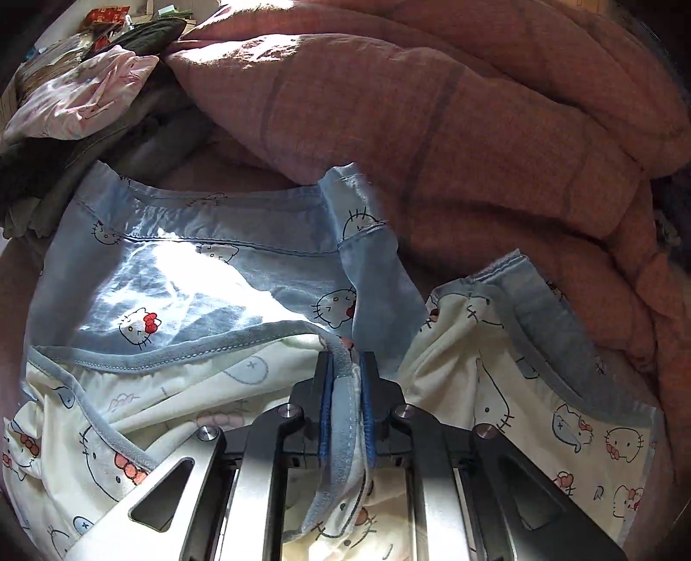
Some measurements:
how much behind the point at (230,449) is the point at (134,255)
Answer in m. Answer in a sentence.

Subtracting the depth of the point at (230,449) from that of the point at (134,255) gives 0.073 m.

Estimate the camera's range to the point at (379,73). Answer in m. Answer in a sentence.

The distance from the camera to the point at (379,73) is 0.108 m.

Estimate how far from the lens the point at (443,235) is. Answer in m. Answer in a sentence.

From the lens, the point at (443,235) is about 0.131 m away.

Compute the depth of the point at (167,265) in camera coordinates. Answer in m. Answer in a sentence.

The point at (167,265) sits 0.135 m from the camera.

